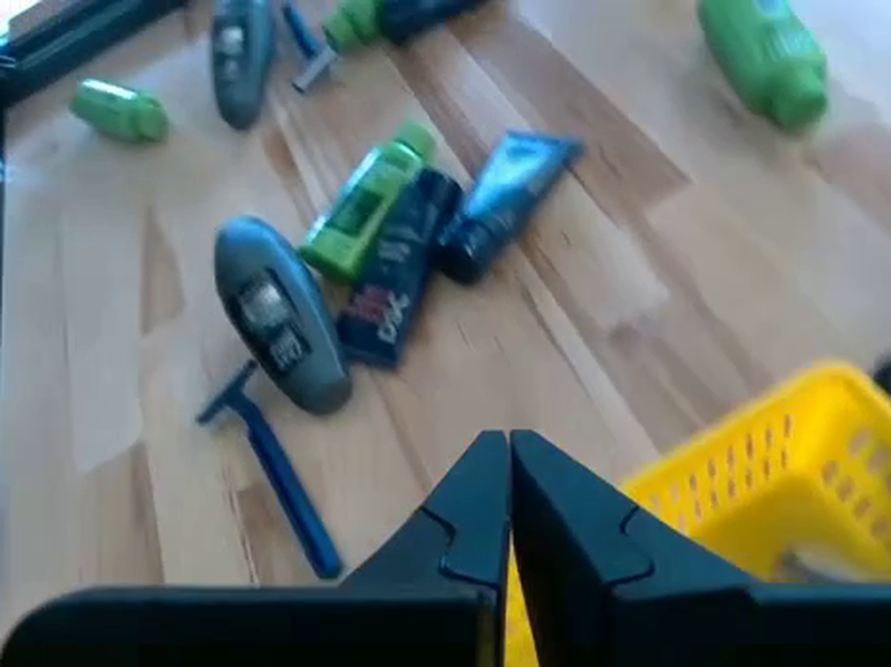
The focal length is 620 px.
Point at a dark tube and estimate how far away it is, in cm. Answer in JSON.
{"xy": [527, 163], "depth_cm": 31.7}
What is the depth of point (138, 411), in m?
0.330
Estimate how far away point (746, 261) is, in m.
0.268
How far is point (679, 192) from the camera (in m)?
0.295
